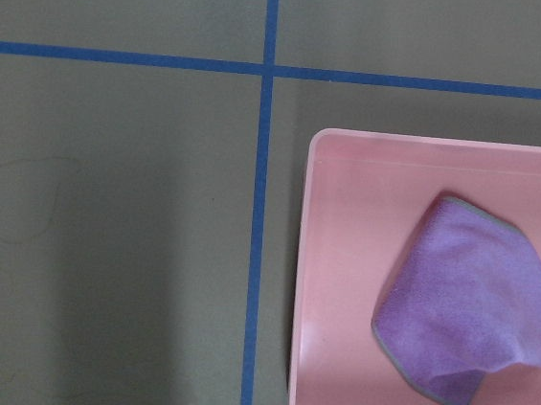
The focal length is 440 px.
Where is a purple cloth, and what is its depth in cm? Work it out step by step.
Location: (469, 309)
Endpoints: (376, 337), (539, 261)
Span in the image = √((539 - 376)² + (337 - 261)²) = 180 px
True span ≈ 16.3 cm
Depth = focal length × true span / span in the image = 440 × 16.3 / 180 = 39.8 cm
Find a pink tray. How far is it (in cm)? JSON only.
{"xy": [371, 187], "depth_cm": 40.1}
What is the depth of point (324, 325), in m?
0.390
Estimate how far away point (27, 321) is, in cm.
36.3
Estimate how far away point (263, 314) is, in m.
0.387
